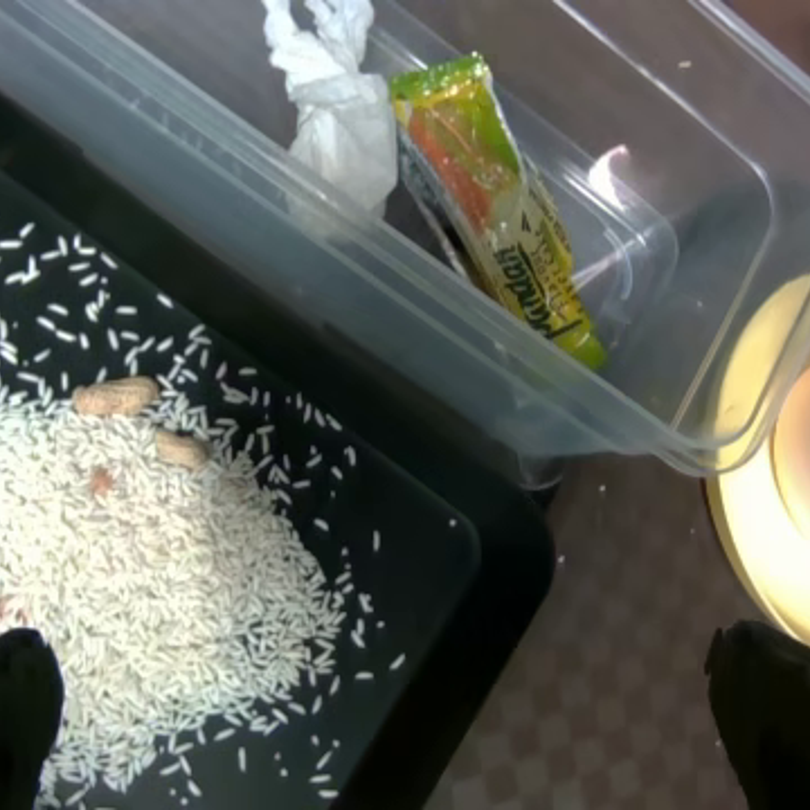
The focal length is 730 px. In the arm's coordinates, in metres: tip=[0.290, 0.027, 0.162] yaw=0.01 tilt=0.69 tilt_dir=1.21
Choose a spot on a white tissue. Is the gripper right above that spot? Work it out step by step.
White tissue: pixel (345, 142)
Going straight down, the gripper lands at: (235, 587)
Offset right in the image ≈ 0.028 m
Offset up in the image ≈ 0.152 m
Image right, in the arm's axes = (cos(yaw), sin(yaw)) = (cos(0.01), sin(0.01)) = (1.000, 0.010)
Image up, in the arm's axes = (-sin(yaw), cos(yaw)) = (-0.010, 1.000)
Move = offset right × image right + offset up × image up = 0.028 × (1.000, 0.010) + 0.152 × (-0.010, 1.000) = (0.026, 0.152) m
New position = tip + move = (0.290, 0.027) + (0.026, 0.152) = (0.316, 0.179) m
Length of the move = √(0.026² + 0.152²) = 0.154 m
Lined up (within 0.02 m)? 0.154 ≥ 0.02, so no
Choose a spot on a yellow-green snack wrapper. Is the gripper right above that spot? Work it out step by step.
Yellow-green snack wrapper: pixel (496, 203)
Going straight down, the gripper lands at: (235, 587)
Offset right in the image ≈ 0.089 m
Offset up in the image ≈ 0.143 m
Image right, in the arm's axes = (cos(yaw), sin(yaw)) = (cos(0.01), sin(0.01)) = (1.000, 0.010)
Image up, in the arm's axes = (-sin(yaw), cos(yaw)) = (-0.010, 1.000)
Move = offset right × image right + offset up × image up = 0.089 × (1.000, 0.010) + 0.143 × (-0.010, 1.000) = (0.088, 0.144) m
New position = tip + move = (0.290, 0.027) + (0.088, 0.144) = (0.378, 0.171) m
Length of the move = √(0.088² + 0.144²) = 0.169 m
Lined up (within 0.02 m)? 0.169 ≥ 0.02, so no
